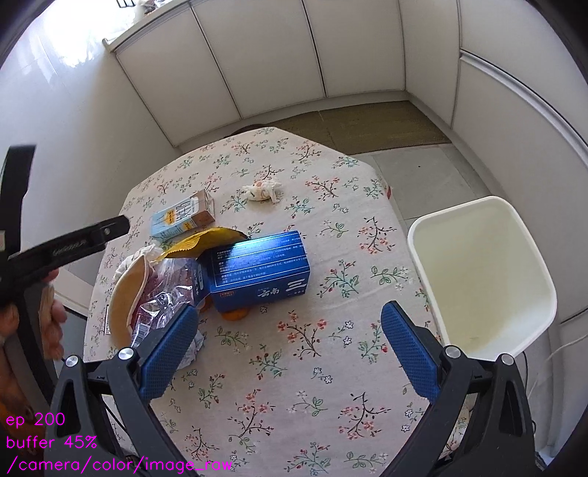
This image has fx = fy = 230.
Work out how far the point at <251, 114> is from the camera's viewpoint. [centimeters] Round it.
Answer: approx. 92 cm
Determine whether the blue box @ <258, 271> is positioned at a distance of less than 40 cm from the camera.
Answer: yes
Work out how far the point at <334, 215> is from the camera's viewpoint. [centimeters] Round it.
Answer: approx. 31 cm
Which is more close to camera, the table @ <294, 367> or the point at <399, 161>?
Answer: the table @ <294, 367>
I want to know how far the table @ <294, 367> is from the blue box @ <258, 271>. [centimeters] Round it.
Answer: approx. 11 cm
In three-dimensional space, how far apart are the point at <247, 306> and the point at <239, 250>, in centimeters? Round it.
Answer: approx. 6 cm
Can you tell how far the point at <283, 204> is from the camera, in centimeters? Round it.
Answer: approx. 34 cm
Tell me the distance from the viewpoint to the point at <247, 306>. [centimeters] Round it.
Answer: approx. 24 cm
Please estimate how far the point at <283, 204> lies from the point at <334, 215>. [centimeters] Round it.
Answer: approx. 8 cm
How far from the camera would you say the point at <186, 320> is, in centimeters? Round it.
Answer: approx. 9 cm
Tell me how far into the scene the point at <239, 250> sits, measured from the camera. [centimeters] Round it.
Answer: approx. 24 cm
